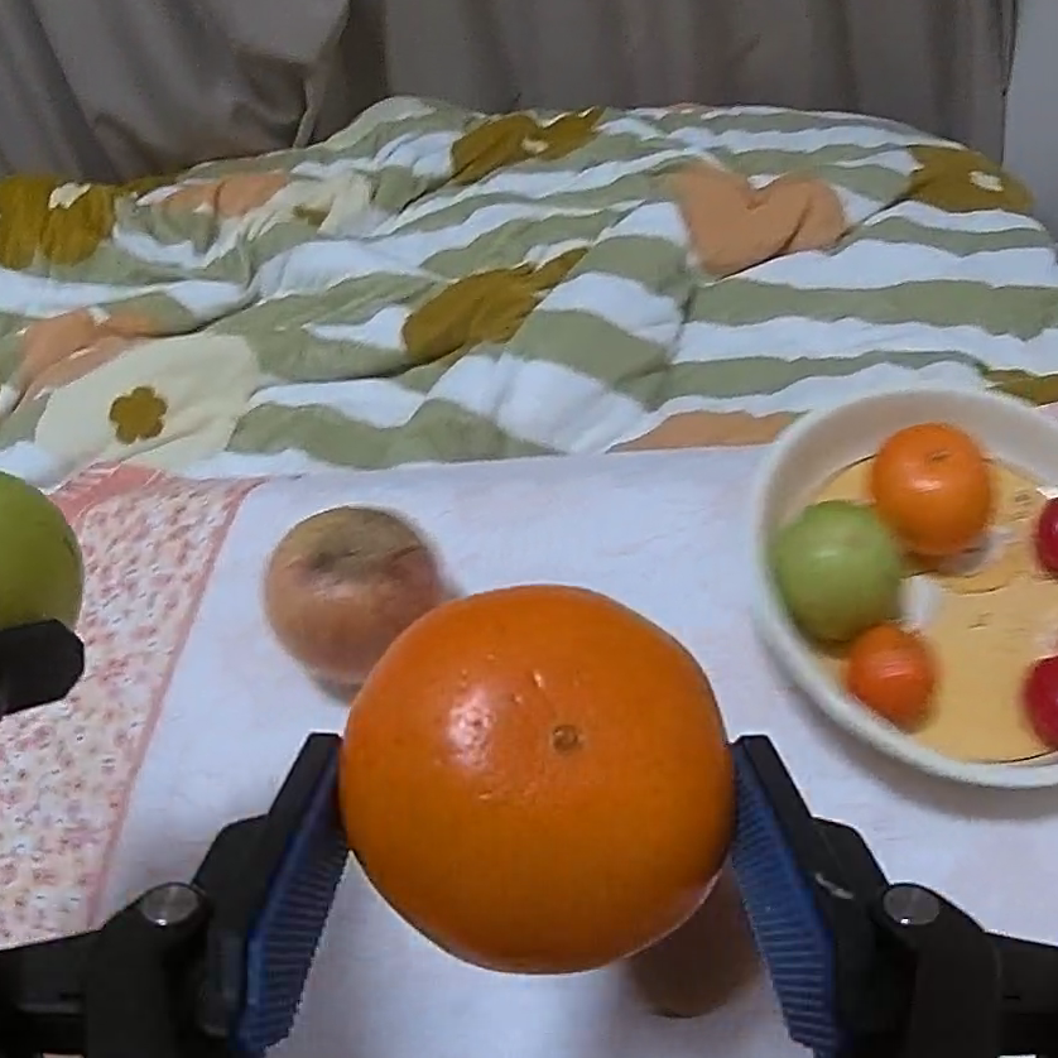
(1) How broad is the orange at column 533, row 748?
Solution: Best guess: 5.5 cm.
(2) Which of the green-striped quilt at column 436, row 280 and the orange at column 533, row 748 is at the greater distance from the camera?
Solution: The more distant is the green-striped quilt.
